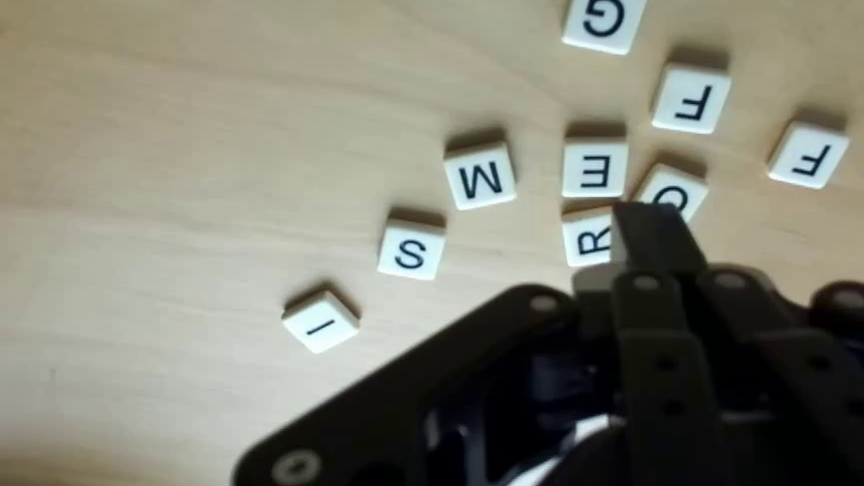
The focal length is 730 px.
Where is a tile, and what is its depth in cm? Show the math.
Location: (608, 2)
Opposite edges: (570, 6), (638, 22)
Span in the image = √((638 - 570)² + (22 - 6)²) = 70 px
Physical span ≈ 1.8 cm
Distance = focal length · physical span / span in the image = 730 · 1.8 / 70 = 18.8 cm
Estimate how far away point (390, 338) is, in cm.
24.6
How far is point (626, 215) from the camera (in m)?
0.160
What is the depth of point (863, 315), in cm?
11.6
